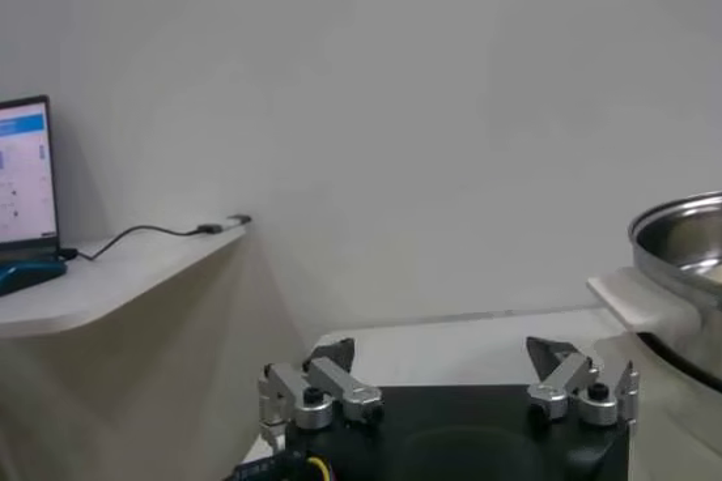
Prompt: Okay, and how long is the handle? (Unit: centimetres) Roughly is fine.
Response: 8 centimeters

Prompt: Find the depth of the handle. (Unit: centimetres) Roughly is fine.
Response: 29 centimeters

